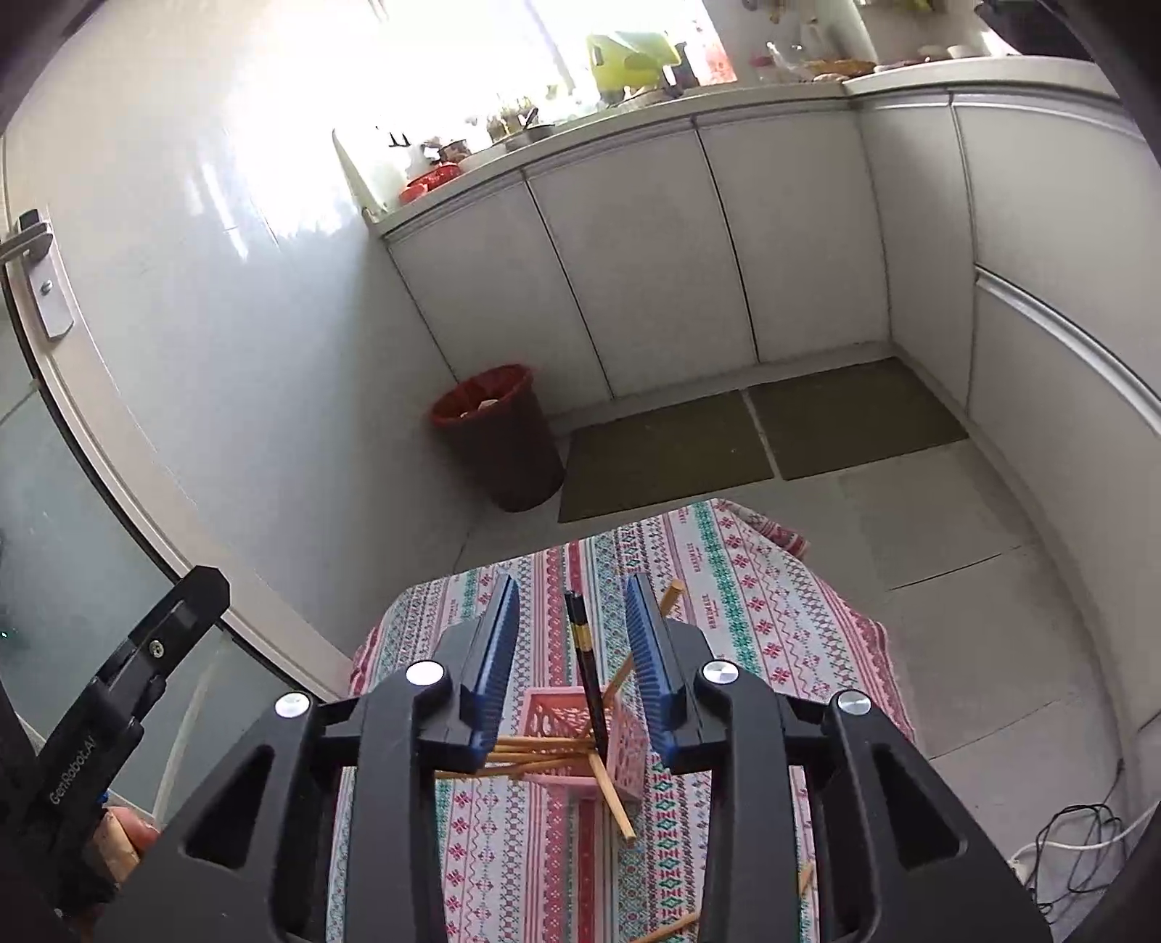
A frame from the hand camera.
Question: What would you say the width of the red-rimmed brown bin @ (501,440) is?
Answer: 22.2cm

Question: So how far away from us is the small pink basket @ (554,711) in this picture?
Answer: 31.0cm

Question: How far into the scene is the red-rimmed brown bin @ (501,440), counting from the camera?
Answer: 96.6cm

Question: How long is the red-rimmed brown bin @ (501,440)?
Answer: 36.0cm

